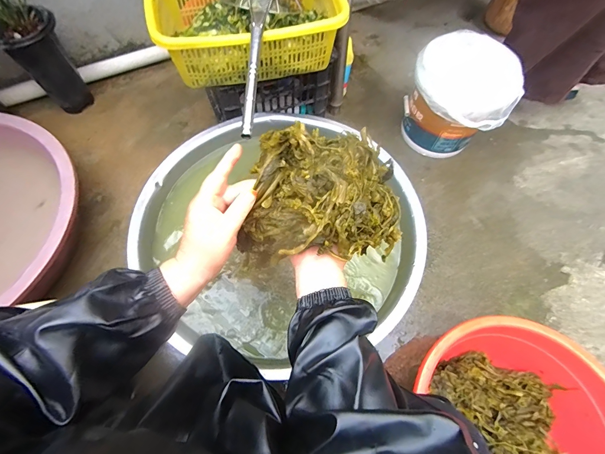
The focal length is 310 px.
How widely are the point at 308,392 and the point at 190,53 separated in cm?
69.2

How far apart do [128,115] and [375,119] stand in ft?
2.783

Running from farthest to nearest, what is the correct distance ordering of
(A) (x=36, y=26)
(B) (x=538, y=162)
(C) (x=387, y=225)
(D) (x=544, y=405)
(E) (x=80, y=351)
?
(B) (x=538, y=162), (A) (x=36, y=26), (D) (x=544, y=405), (C) (x=387, y=225), (E) (x=80, y=351)

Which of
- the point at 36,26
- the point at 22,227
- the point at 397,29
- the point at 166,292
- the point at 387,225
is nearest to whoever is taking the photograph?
the point at 166,292

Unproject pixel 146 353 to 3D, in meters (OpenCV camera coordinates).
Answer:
(-0.166, 0.135, 0.335)

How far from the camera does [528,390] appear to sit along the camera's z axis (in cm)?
66.1

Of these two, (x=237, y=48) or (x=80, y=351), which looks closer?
(x=80, y=351)

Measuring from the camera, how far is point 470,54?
34.23 inches

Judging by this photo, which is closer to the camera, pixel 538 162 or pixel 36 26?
pixel 36 26

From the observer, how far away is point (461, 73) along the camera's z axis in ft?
2.807

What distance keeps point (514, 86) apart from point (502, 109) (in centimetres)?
7.5

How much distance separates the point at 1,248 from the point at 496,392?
1.192 m

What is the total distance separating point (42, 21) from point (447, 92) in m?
1.139

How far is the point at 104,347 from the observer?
30.3 cm

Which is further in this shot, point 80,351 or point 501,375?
point 501,375

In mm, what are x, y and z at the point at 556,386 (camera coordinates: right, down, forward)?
(542, 341, 671)

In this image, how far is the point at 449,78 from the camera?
85.1 cm

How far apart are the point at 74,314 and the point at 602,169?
1418 mm

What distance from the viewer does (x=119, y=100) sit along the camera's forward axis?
1.094 metres

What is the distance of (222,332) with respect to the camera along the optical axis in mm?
645

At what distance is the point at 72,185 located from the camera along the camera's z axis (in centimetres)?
74.3

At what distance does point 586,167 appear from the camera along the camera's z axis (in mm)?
1023

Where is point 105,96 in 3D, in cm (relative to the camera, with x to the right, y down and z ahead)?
(-69.0, -45.8, 110.0)
